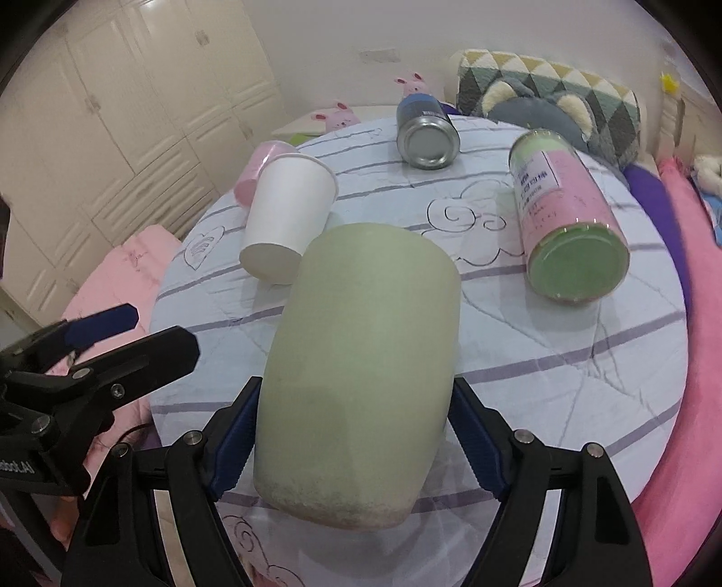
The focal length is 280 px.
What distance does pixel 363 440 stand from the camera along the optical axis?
7.3cm

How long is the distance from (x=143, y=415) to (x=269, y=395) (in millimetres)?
733

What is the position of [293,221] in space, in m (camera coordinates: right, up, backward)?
(-0.042, 0.058, -0.176)

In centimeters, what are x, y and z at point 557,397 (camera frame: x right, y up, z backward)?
(10.4, -4.5, -11.0)

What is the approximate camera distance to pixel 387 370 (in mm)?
81

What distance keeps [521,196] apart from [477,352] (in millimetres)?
108

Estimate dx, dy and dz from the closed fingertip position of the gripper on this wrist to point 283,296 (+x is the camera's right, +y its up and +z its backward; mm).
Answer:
(-55, 45, -71)

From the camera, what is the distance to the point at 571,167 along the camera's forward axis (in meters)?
0.120

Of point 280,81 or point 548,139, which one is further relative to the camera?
point 280,81

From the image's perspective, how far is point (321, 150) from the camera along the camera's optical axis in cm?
35.2

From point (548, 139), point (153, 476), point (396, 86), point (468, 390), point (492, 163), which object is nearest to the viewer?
point (153, 476)

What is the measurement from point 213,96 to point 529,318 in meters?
2.048

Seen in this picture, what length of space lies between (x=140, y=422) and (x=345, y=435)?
2.534ft

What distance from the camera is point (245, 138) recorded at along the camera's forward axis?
1.572 meters

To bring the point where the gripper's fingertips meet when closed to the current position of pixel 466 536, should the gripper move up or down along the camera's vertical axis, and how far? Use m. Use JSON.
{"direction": "down", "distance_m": 0.065}

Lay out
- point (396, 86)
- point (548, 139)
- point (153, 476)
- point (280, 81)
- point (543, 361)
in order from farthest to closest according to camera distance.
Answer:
point (280, 81) > point (396, 86) > point (548, 139) > point (543, 361) > point (153, 476)

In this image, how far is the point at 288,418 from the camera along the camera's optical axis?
0.079 m

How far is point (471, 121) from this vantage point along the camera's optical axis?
1.044 ft

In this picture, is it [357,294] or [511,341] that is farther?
[511,341]

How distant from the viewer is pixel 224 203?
335 mm

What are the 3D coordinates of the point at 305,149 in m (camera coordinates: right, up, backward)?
(-0.076, 0.242, -0.369)

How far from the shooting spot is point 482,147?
0.868 ft

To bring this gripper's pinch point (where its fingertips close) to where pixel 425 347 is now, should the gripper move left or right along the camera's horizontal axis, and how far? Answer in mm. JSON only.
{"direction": "right", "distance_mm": 22}

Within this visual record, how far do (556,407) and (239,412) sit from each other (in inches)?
5.67

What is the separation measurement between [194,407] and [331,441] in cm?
14.2

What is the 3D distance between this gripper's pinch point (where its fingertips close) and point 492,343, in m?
0.076

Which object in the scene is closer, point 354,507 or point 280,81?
point 354,507
